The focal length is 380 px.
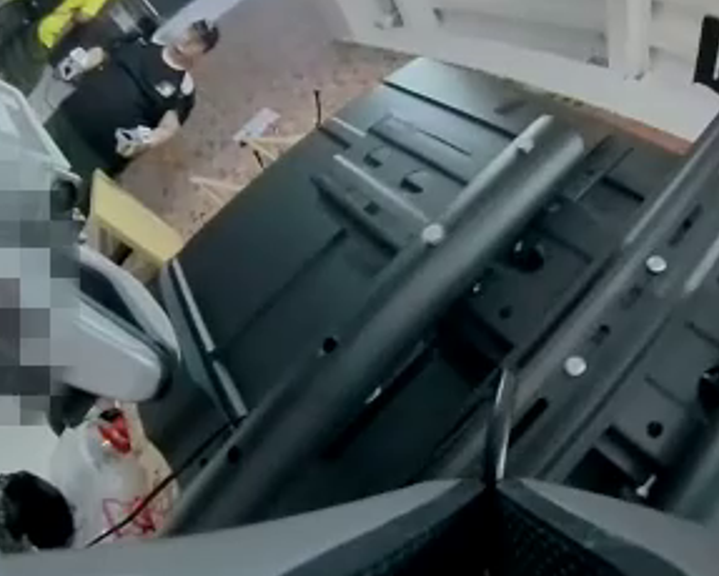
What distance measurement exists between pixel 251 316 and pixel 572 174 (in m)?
0.380

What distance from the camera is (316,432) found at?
0.229m

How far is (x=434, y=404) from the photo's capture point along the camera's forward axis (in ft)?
0.945

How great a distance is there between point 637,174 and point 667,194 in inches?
5.93

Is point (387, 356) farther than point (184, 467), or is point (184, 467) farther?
point (184, 467)

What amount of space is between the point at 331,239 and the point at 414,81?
1.122ft

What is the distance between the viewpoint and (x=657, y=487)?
14.5 cm

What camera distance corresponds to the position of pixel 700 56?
0.994 feet

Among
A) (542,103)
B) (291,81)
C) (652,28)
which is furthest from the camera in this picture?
(291,81)

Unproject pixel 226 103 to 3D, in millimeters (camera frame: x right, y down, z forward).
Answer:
(-1081, -1382, 2897)

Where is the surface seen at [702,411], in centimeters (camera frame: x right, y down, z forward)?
(18.3, 7.2, 14.4)

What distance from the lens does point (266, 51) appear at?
124.05 inches

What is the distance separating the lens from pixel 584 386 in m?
0.183

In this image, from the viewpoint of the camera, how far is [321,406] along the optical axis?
0.228 metres

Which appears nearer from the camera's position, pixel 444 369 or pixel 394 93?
pixel 444 369

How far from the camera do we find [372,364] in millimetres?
229

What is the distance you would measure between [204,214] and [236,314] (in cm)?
190.8
